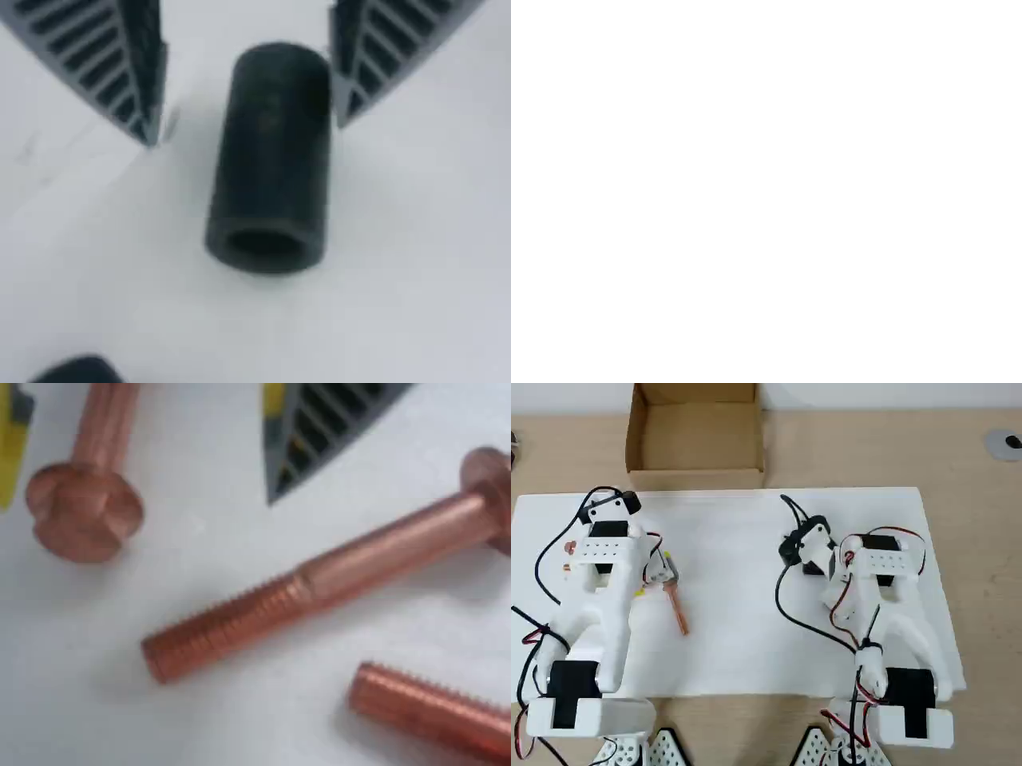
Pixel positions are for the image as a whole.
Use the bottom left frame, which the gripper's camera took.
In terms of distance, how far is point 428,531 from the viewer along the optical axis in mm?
155

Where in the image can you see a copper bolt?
(84,511)
